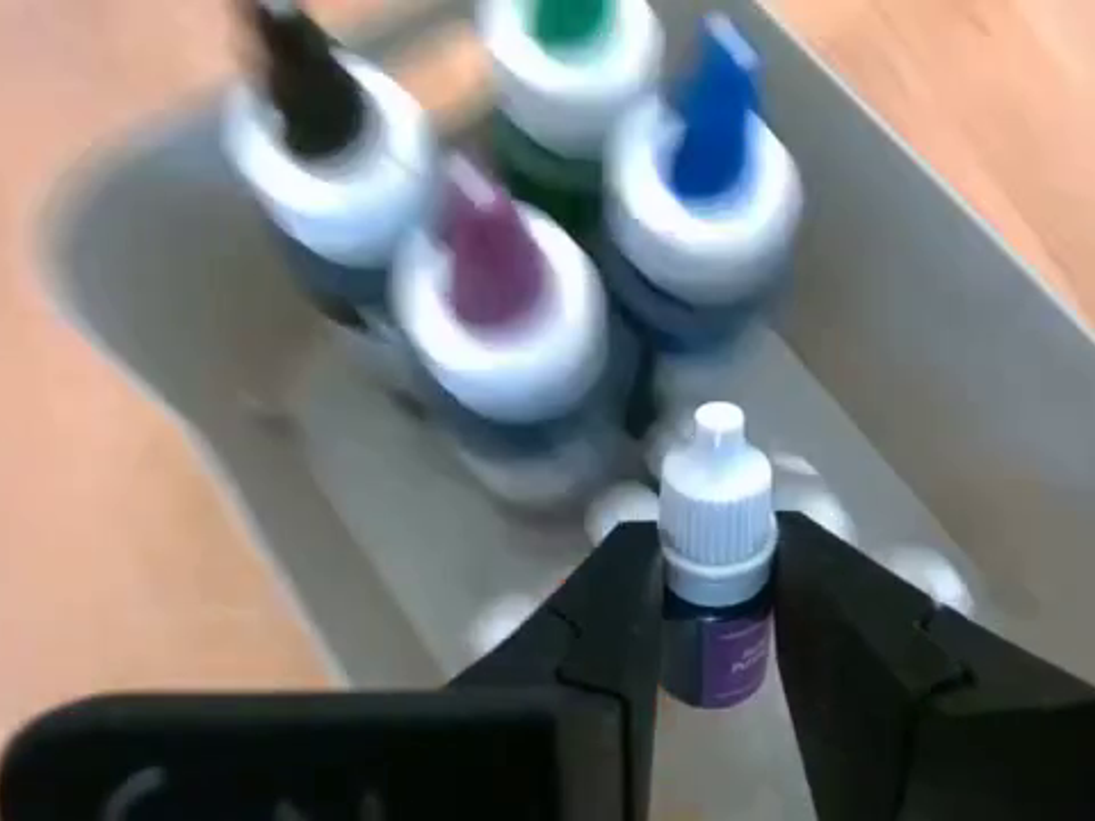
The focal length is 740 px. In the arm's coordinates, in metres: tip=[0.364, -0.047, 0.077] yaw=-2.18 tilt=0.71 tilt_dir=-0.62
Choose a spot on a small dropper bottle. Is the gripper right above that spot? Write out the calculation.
Small dropper bottle: at (712, 568)
Going straight down, the gripper lands at: (713, 539)
Gap right in the image ≈ -0.003 m
Gap up in the image ≈ -0.007 m
Image right, in the arm's axes = (cos(yaw), sin(yaw)) = (cos(-2.18), sin(-2.18)) = (-0.572, -0.820)
Image up, in the arm's axes = (-sin(yaw), cos(yaw)) = (0.820, -0.572)
Move = gap right × image right + gap up × image up = -0.003 × (-0.572, -0.820) + (-0.007) × (0.820, -0.572) = (-0.004, 0.006) m
Target = tip + move = (0.364, -0.047) + (-0.004, 0.006) = (0.360, -0.041) m
Distance to move = √((-0.004)² + 0.006²) = 0.007 m
Lined up (within 0.02 m)? 0.007 < 0.02, so yes
